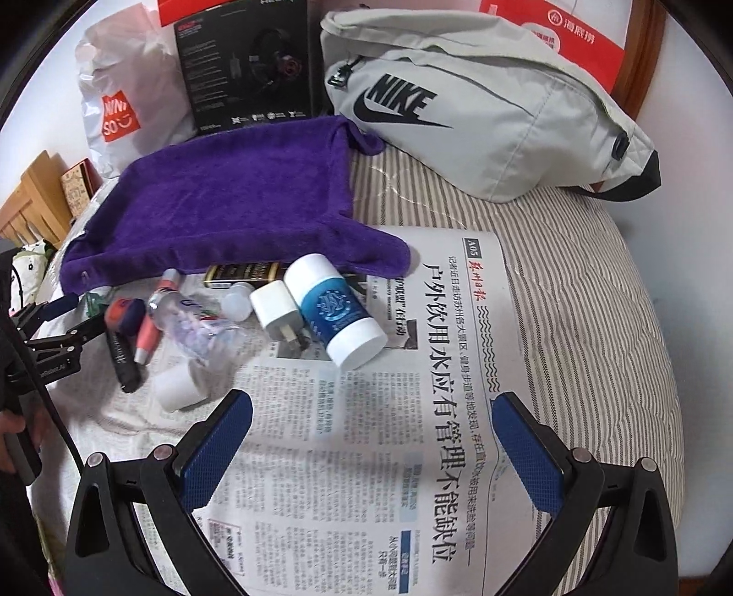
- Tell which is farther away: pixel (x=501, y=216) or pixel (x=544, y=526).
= pixel (x=501, y=216)
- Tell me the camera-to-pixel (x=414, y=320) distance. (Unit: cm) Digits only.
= 19.9
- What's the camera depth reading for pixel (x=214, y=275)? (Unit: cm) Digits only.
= 20.1
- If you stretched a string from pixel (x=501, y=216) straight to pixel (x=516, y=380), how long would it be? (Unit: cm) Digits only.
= 17.9
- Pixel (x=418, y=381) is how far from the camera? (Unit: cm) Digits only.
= 17.8
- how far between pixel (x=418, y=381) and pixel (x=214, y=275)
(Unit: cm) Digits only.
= 17.7
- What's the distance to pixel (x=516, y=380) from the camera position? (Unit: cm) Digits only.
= 18.0
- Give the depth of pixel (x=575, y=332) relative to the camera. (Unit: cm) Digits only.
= 20.4
